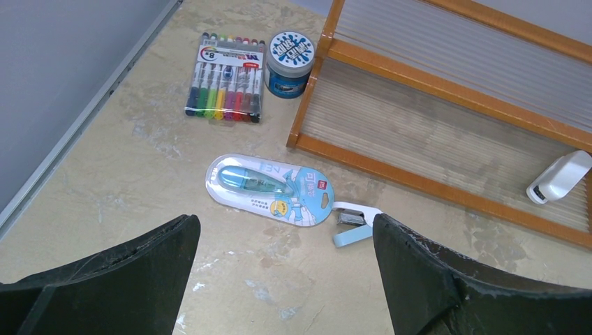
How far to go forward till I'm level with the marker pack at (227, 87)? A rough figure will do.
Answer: 11 inches.
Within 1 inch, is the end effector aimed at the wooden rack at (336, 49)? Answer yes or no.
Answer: No.
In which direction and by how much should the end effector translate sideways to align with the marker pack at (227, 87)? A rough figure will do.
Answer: Left 4 inches.
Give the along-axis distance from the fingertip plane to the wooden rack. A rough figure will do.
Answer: 8 inches.
